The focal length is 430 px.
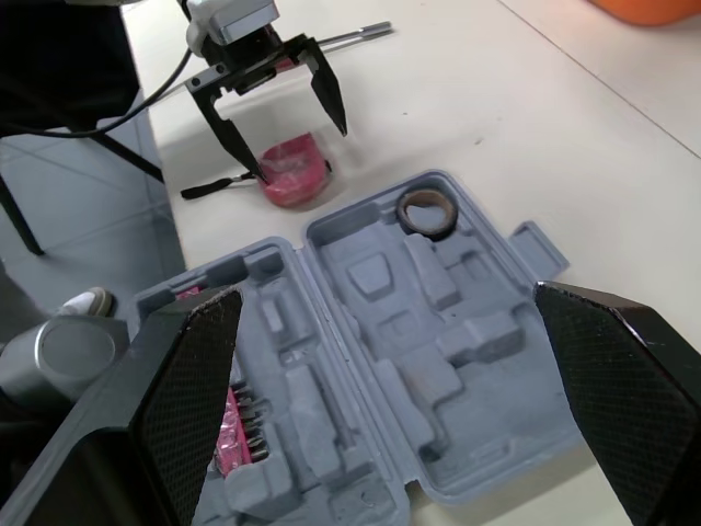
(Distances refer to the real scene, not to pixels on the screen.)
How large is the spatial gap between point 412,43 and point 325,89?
7.03 inches

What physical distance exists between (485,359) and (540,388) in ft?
0.112

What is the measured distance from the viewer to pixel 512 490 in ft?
0.747

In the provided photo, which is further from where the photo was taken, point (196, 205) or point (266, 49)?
point (196, 205)

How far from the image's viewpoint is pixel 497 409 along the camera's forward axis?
246 millimetres

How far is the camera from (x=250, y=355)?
27.8cm

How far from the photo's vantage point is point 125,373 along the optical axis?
0.063 meters

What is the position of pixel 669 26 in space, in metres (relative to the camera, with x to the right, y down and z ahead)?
(0.314, -0.235, 0.421)

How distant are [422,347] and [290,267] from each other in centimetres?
10.2

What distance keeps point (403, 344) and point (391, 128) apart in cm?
21.0

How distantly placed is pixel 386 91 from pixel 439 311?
24.5 centimetres

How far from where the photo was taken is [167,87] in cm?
44.7

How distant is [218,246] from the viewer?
0.340m

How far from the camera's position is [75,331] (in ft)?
1.100

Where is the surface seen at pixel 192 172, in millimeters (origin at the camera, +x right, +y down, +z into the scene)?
(-145, -83, 388)

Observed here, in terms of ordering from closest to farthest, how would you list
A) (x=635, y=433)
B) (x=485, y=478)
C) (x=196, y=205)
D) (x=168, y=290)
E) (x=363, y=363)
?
1. (x=635, y=433)
2. (x=485, y=478)
3. (x=363, y=363)
4. (x=168, y=290)
5. (x=196, y=205)

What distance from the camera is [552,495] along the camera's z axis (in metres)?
0.224

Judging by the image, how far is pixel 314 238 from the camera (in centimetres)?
31.5

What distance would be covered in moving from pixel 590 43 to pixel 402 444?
0.435 m

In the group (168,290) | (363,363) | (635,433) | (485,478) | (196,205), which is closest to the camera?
(635,433)

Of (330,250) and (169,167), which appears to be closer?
(330,250)

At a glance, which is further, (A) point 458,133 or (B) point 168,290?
(A) point 458,133

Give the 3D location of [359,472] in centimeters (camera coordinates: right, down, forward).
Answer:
(0.4, 11.3, 23.1)
